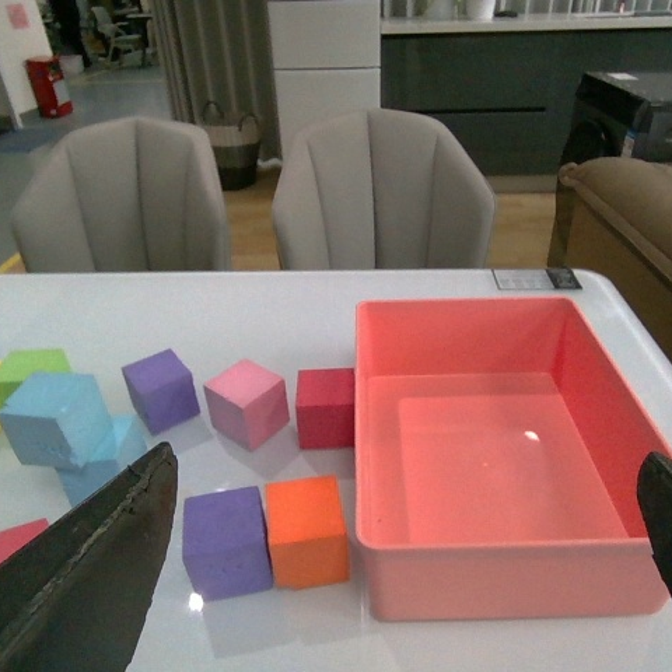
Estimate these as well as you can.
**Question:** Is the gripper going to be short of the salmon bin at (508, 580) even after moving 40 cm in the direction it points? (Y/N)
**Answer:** N

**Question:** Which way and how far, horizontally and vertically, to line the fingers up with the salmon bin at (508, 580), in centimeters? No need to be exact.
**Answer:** right by 9; down by 27

